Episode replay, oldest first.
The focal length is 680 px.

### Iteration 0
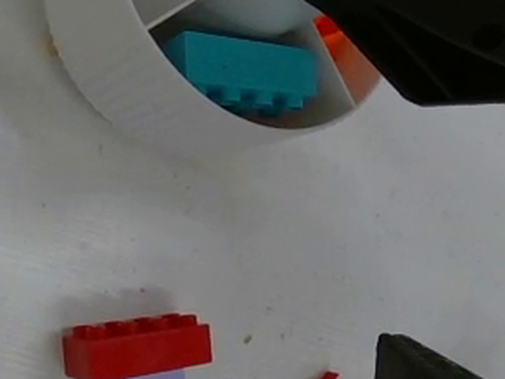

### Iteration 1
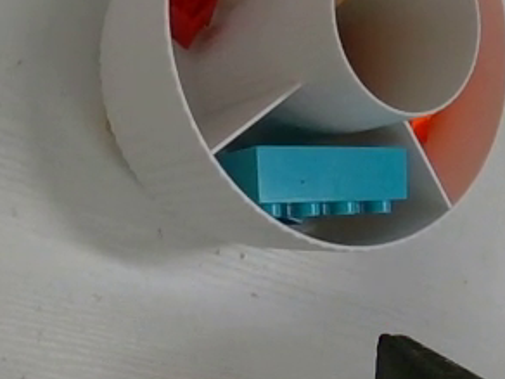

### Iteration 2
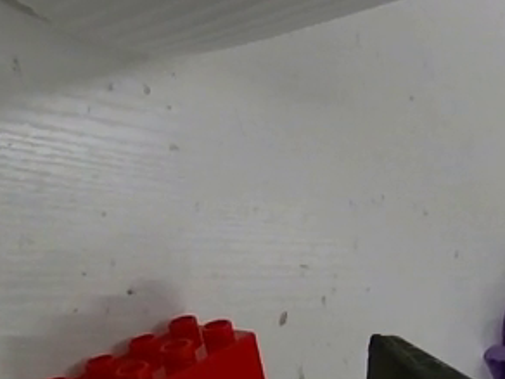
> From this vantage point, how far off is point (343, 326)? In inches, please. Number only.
11.0
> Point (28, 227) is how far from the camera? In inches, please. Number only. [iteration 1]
10.8
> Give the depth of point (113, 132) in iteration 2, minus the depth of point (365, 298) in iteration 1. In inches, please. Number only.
-6.2
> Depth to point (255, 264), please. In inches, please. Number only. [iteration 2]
9.6
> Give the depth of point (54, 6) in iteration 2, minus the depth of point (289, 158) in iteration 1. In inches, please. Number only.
-2.9
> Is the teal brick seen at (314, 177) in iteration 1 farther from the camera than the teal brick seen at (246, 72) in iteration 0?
no
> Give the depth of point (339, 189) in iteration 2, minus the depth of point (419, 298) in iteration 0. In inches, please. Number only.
-7.0
